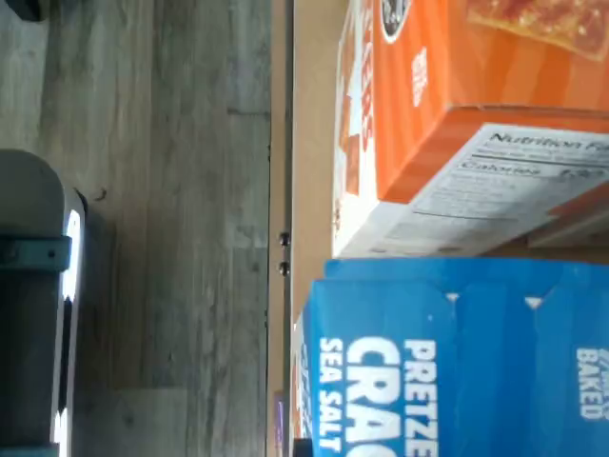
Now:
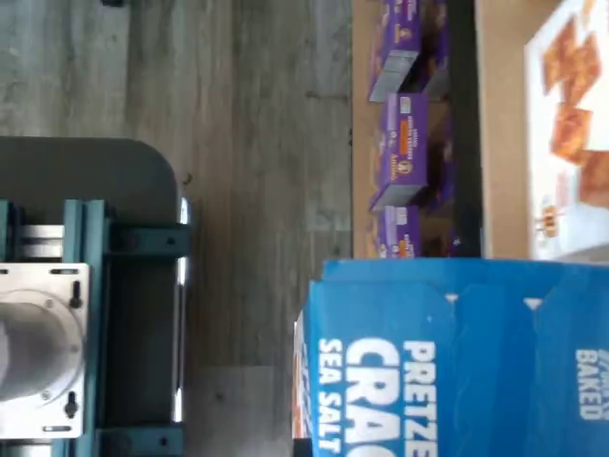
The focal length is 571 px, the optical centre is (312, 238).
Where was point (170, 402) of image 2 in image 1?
[50, 422]
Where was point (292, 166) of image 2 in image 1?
[212, 182]
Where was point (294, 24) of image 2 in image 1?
[216, 42]
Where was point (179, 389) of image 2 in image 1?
[64, 409]
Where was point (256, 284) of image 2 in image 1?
[171, 302]
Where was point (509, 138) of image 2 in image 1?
[320, 133]
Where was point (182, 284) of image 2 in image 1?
[68, 298]
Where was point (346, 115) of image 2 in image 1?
[268, 132]
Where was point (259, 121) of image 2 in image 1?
[178, 137]
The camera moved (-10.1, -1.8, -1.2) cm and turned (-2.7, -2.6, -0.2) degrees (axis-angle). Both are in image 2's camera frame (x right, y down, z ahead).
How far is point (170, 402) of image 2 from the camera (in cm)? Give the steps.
Match in image 1: (50, 422)
Lens distortion: small
Without the rotation = (50, 422) rotated by (2.7, 2.6, 0.2) degrees = (83, 389)
Shift in x = 83 - 170 = -87 px
Pixels from centre = 83 - 312 = -229 px
Depth = (focal length * move right - pixels from centre * move ahead) / shift = (571 * (-10.1) - (-229) * (-1.2)) / (-87) = (-5767.1 - 274.8) / (-87) = -6041.9 / (-87) = 69.4 cm
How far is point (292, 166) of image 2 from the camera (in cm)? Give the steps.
Match in image 1: (212, 182)
Lens distortion: small
Without the rotation = (212, 182) rotated by (2.7, 2.6, 0.2) degrees = (238, 155)
Shift in x = 238 - 292 = -54 px
Pixels from centre = 238 - 312 = -74 px
Depth = (focal length * move right - pixels from centre * move ahead) / shift = (571 * (-10.1) - (-74) * (-1.2)) / (-54) = (-5767.1 - 88.8) / (-54) = -5855.9 / (-54) = 108.4 cm
